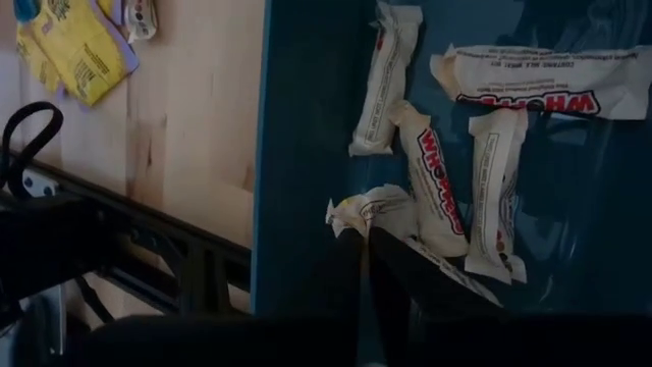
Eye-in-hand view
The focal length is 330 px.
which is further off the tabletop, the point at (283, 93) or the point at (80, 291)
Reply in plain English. The point at (283, 93) is higher.
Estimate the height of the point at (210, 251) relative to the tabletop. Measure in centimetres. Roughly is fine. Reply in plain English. It's 2 centimetres up.
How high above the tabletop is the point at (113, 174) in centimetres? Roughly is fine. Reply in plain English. It's 0 centimetres up.
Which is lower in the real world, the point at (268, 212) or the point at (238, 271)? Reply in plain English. It's the point at (238, 271).
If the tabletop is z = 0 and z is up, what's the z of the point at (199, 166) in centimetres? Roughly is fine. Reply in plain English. Its height is 0 centimetres.
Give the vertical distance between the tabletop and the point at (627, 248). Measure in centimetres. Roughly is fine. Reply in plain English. Its height is 2 centimetres.
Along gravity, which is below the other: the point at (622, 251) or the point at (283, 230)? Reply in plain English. The point at (622, 251) is lower.
